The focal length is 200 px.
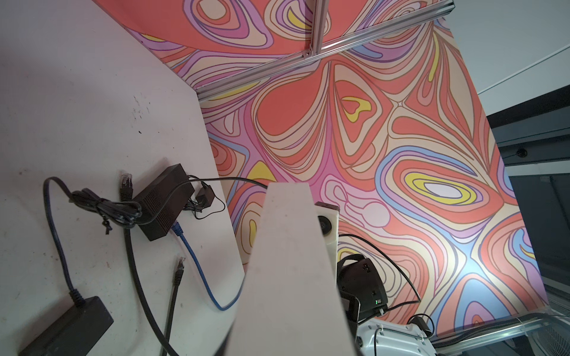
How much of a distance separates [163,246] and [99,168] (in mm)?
150

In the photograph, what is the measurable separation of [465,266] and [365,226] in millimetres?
354

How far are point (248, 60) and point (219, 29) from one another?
15.5 cm

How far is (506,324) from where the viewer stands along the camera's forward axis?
640 millimetres

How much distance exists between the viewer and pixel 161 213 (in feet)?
1.053

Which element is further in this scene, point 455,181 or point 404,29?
point 404,29

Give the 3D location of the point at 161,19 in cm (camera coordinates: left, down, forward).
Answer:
(28.7, -33.2, 45.4)

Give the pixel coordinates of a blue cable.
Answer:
(201,271)

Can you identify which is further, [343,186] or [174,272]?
[343,186]

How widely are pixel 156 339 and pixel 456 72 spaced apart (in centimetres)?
104.3

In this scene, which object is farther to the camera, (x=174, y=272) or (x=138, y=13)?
(x=138, y=13)

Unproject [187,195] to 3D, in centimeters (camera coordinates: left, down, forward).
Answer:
(20.5, 3.9, 40.9)

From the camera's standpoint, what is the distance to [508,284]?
2.166 feet

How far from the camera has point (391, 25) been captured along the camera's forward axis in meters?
0.710

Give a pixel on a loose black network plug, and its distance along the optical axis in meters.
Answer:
(180, 265), 0.368 meters

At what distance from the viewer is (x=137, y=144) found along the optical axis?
35.2 cm

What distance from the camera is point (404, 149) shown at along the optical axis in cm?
69.4

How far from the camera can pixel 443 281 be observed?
67.7cm

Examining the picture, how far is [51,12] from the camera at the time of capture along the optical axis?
0.267 meters
